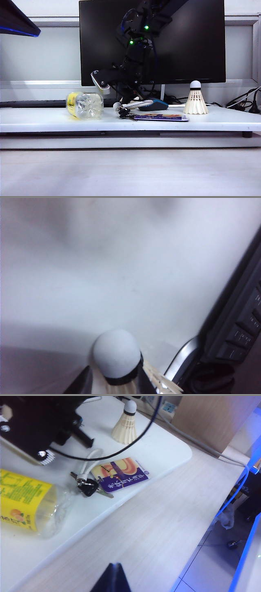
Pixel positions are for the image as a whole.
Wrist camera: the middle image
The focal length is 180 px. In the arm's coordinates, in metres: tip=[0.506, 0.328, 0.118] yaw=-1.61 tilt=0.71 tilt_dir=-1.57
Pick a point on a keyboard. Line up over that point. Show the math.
Keyboard: pixel (240, 328)
Spot straight below the gripper: (101, 352)
Gap right in the image ≈ 0.136 m
Gap up in the image ≈ -0.038 m (measured in the arm's xy plane; from this camera angle, the point appears above the landing spot)
Image right, in the arm's axes = (cos(yaw), sin(yaw)) = (cos(-1.61), sin(-1.61)) = (-0.039, -0.999)
Image up, in the arm's axes = (-sin(yaw), cos(yaw)) = (0.999, -0.039)
Move = gap right × image right + gap up × image up = 0.136 × (-0.039, -0.999) + (-0.038) × (0.999, -0.039) = (-0.043, -0.134) m
New position = tip + move = (0.506, 0.328) + (-0.043, -0.134) = (0.463, 0.194) m
Distance to move = √((-0.043)² + (-0.134)²) = 0.141 m
Lined up to begin with (within 0.02 m)? 0.141 ≥ 0.02, so no
